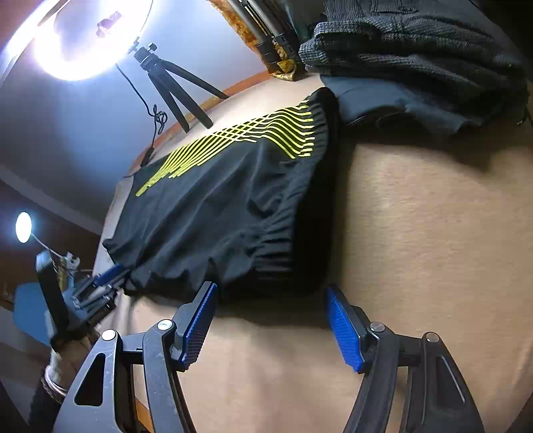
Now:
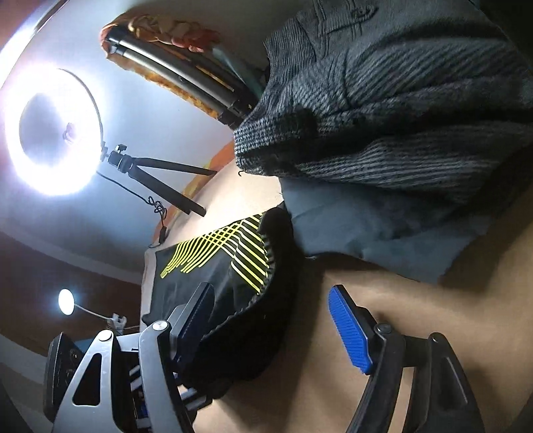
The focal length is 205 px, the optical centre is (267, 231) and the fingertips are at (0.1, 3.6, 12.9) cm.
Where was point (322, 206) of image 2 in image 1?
[367, 85]
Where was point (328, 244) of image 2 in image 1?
[378, 102]
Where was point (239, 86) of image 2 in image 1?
[288, 27]
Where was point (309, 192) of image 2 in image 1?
[353, 81]
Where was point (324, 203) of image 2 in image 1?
[368, 84]
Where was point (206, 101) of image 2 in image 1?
[253, 28]
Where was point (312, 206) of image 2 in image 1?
[358, 85]
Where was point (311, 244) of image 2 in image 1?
[360, 107]
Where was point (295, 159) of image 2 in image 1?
[360, 49]
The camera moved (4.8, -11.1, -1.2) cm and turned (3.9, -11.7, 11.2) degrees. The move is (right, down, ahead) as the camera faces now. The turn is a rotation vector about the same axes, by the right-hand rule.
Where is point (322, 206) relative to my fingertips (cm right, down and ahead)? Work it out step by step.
In image 1: (367, 85)
Lens distortion: too large to triangulate
Estimated depth ~ 12.1 cm
Right of the camera = (x - centre x) * depth / focal length = (322 - 267) * 12.1 / 205 = 3.2 cm
Down from the camera = (y - centre y) * depth / focal length = (206 - 231) * 12.1 / 205 = -1.5 cm
Offset = (right, down, depth) - fingertips = (3.2, -1.5, 12.1) - (0.1, 3.6, 12.9) = (3.1, -5.1, -0.8) cm
Between the fingers? no
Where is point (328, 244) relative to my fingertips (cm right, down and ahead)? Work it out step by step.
In image 1: (378, 102)
Lens distortion: too large to triangulate
Estimated depth ~ 11.4 cm
Right of the camera = (x - centre x) * depth / focal length = (328 - 267) * 11.4 / 205 = 3.4 cm
Down from the camera = (y - centre y) * depth / focal length = (244 - 231) * 11.4 / 205 = 0.7 cm
Offset = (right, down, depth) - fingertips = (3.4, 0.7, 11.4) - (0.1, 3.6, 12.9) = (3.3, -2.9, -1.5) cm
Between the fingers? no
